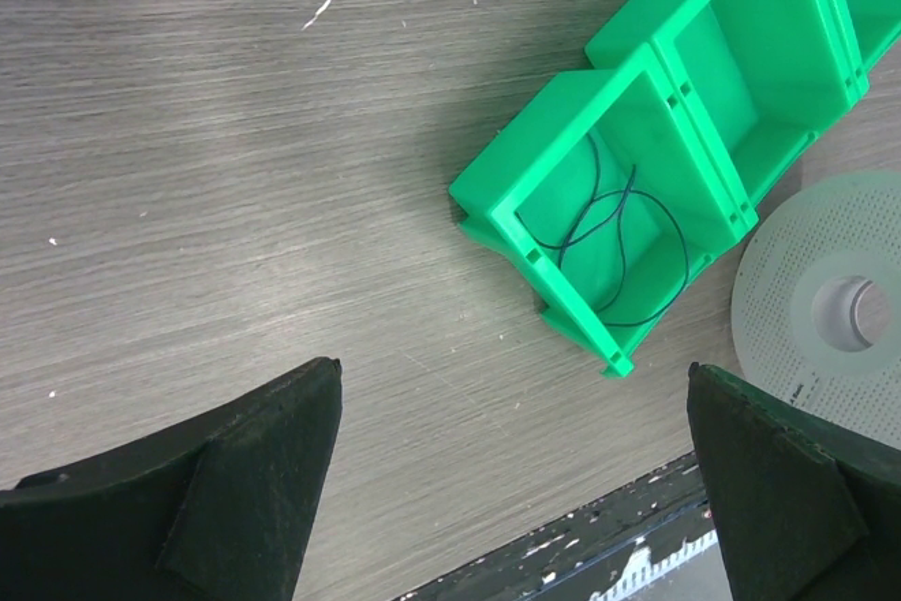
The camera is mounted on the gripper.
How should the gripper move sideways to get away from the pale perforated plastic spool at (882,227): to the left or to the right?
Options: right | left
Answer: left
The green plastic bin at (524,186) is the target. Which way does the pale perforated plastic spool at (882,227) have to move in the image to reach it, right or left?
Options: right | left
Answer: left
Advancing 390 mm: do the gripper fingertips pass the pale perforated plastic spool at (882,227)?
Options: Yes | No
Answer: Yes
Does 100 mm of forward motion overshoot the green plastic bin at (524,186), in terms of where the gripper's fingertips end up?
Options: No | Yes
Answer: No
